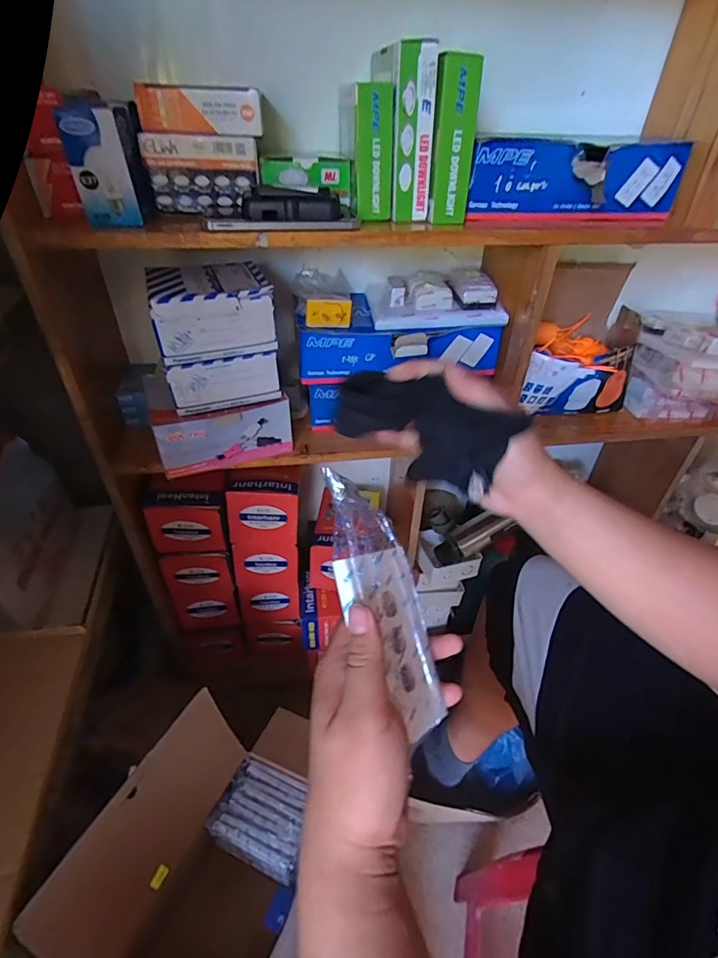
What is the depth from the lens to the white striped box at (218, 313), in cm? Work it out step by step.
Opposite edges: (149, 311), (274, 311)
Physical size across the view ≈ 16.0 cm
Apparent size = 274 − 149 = 125 px
Focal length ≈ 460 px
Distance from the camera = focal length × physical size / apparent size = 460 × 16.0 / 125 = 58.9 cm
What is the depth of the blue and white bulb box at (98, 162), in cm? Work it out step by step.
Opposite edges: (91, 97), (117, 229)
Physical size across the view ≈ 14.3 cm
Apparent size = √((117 − 91)² + (229 − 97)²) = 135 px
Distance from the camera = focal length × physical size / apparent size = 460 × 14.3 / 135 = 48.7 cm
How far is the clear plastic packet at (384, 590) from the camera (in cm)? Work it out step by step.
Opposite edges: (343, 477), (412, 746)
Physical size across the view ≈ 18.7 cm
Apparent size = √((412 − 343)² + (746 − 477)²) = 278 px
Distance from the camera = focal length × physical size / apparent size = 460 × 18.7 / 278 = 30.9 cm
